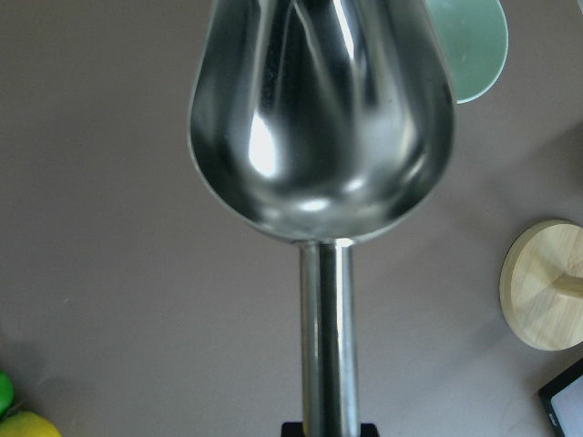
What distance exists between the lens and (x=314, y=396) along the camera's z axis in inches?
3.95

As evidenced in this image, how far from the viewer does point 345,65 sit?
0.332 ft

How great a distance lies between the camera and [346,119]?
103 mm

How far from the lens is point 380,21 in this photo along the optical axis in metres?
0.103

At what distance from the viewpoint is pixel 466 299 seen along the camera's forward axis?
456 millimetres

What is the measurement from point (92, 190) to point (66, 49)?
12.7 centimetres

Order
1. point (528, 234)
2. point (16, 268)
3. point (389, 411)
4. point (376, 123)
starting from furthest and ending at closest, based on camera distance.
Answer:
1. point (528, 234)
2. point (389, 411)
3. point (16, 268)
4. point (376, 123)

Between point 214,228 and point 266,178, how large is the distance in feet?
0.979

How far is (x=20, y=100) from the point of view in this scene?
36.2cm

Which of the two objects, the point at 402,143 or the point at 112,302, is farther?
the point at 112,302

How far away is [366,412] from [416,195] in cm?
37.8

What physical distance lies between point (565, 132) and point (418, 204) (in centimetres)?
47.8

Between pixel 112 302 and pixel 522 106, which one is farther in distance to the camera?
pixel 522 106

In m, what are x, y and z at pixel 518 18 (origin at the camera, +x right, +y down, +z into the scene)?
(0.256, -0.225, 0.476)

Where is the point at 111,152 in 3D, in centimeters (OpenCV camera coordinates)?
(-16.2, -5.8, 37.8)

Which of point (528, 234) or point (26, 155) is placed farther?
point (528, 234)

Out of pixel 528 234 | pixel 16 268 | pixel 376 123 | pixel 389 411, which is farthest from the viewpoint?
pixel 528 234

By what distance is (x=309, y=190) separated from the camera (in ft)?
0.343

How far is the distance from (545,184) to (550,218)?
0.040 metres

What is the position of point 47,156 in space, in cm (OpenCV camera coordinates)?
(-21.3, -5.3, 36.6)

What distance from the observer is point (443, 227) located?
0.451 m

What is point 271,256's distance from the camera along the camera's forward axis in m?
0.408

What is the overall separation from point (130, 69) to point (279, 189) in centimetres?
33.7
